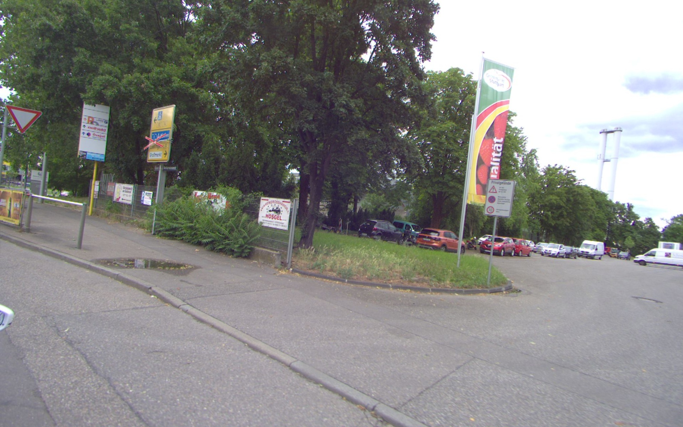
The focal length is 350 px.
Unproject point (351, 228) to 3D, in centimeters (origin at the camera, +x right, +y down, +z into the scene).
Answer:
(84, 54, 3337)

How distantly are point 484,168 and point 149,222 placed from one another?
12.6 m

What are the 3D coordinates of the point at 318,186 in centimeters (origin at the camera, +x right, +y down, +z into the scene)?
(-75, -107, 1086)

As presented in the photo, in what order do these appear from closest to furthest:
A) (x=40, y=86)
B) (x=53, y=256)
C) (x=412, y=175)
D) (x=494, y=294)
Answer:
(x=53, y=256) < (x=494, y=294) < (x=412, y=175) < (x=40, y=86)

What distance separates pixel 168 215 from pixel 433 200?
98.2 feet

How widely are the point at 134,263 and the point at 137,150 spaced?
1525cm

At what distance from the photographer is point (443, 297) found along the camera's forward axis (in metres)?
7.84

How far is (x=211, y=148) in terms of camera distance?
1177 cm

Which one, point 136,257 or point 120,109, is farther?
point 120,109

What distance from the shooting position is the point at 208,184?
1136 centimetres

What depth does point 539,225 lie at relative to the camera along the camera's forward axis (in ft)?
237

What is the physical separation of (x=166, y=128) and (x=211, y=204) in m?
2.92

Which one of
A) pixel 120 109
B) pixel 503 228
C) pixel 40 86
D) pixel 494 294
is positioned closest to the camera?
pixel 494 294

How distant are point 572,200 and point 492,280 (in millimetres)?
76622

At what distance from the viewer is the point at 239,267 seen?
7.75m

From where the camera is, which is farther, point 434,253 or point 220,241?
point 434,253

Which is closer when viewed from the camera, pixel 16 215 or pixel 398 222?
pixel 16 215

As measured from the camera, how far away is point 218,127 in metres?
17.5

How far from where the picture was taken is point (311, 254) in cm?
903

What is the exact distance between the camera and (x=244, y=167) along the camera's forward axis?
1128 cm

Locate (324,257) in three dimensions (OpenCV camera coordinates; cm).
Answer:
(-54, 96, 1017)

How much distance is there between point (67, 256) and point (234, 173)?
213 inches

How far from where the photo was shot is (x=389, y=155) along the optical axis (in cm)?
930
